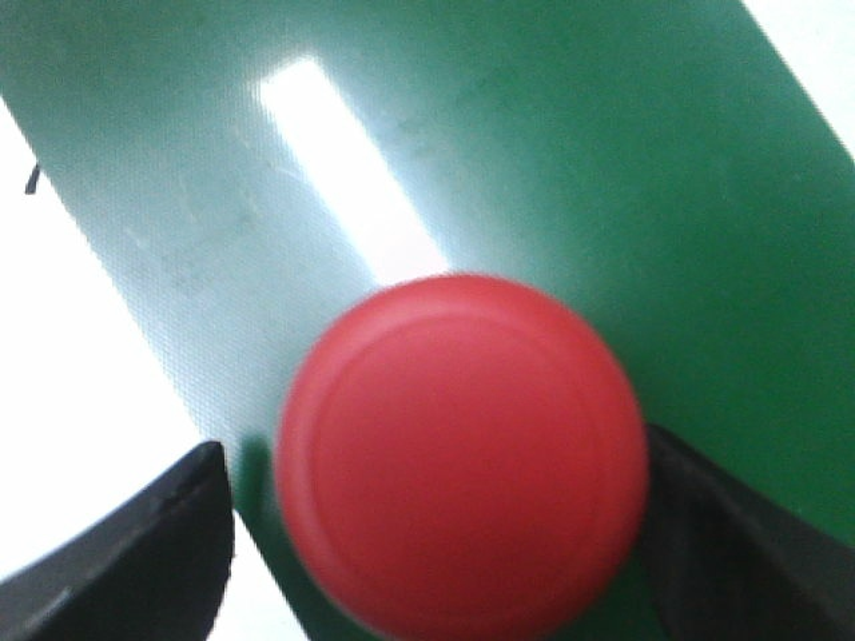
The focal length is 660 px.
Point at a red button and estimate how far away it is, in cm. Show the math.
Pixel: (461, 450)
Opposite edges: (277, 458), (645, 458)
Span in pixels = 645 - 277 = 368 px
Real span ≈ 5.6 cm
Depth = focal length * real span / span in pixels = 660 * 5.6 / 368 = 10.0 cm
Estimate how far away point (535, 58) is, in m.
0.143
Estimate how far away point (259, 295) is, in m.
0.142
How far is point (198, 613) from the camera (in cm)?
9.7
